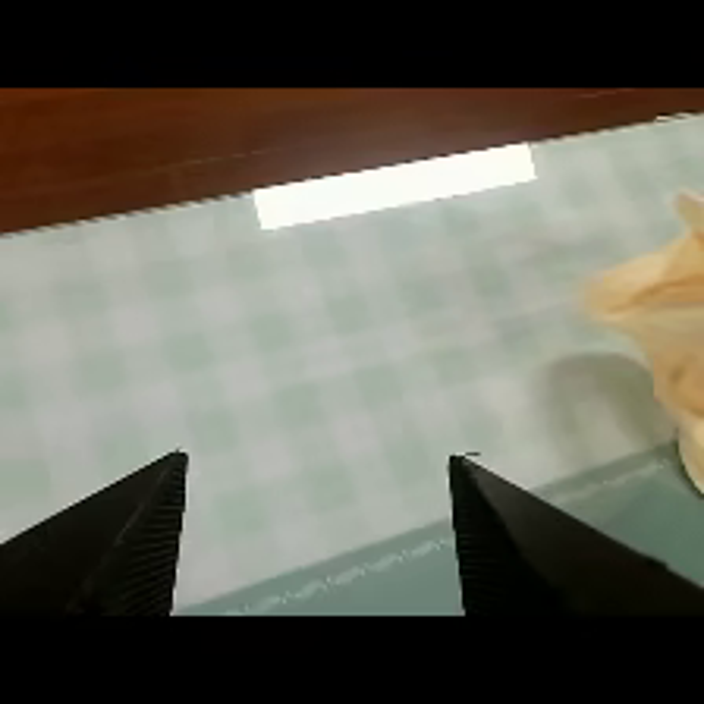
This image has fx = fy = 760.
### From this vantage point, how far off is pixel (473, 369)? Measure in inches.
28.1 inches.

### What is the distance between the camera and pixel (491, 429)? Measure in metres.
0.693 metres.

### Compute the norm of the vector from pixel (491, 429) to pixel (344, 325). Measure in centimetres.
16.6 centimetres.

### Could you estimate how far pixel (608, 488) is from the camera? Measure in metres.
0.692 metres.

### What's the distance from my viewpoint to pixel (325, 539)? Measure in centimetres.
62.0 centimetres.

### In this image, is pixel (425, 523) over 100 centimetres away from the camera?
Nope.

